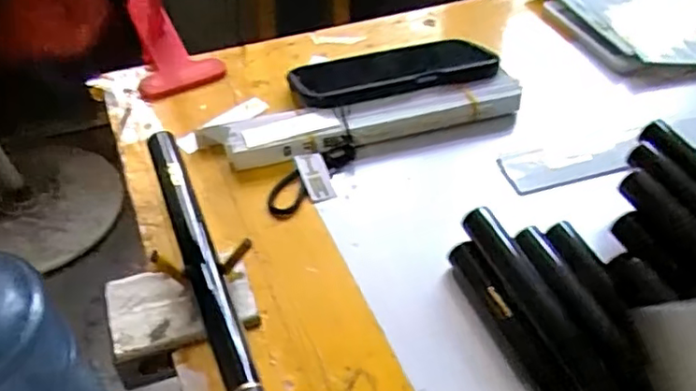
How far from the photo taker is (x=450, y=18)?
591 mm

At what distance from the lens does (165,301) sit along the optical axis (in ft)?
1.16

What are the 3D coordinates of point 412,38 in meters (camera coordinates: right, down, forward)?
(0.060, -0.147, 0.573)

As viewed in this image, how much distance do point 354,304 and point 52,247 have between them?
1.07m

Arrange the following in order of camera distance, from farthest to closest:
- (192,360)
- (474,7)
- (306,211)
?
(474,7) > (306,211) > (192,360)

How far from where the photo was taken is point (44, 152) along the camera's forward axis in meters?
1.46

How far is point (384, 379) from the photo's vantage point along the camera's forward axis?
32.8cm

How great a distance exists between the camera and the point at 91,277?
4.073ft

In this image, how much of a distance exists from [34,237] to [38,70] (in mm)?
424

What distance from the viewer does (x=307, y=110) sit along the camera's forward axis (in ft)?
1.50

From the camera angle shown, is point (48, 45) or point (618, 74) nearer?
point (618, 74)

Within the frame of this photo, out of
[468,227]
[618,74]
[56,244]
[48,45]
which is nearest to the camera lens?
[468,227]

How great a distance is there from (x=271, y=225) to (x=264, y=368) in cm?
10.4

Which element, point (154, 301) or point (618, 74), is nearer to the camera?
point (154, 301)

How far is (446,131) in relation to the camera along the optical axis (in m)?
0.47

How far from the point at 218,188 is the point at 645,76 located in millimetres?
373

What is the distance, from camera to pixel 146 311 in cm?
34.8

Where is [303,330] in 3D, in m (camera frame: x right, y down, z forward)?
(-0.025, 0.077, 0.349)

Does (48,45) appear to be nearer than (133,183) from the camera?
No

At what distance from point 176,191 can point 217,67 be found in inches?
7.09

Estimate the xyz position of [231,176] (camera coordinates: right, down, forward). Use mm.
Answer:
(-83, -14, 435)

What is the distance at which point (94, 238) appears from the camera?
4.120 feet

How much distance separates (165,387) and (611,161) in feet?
2.96
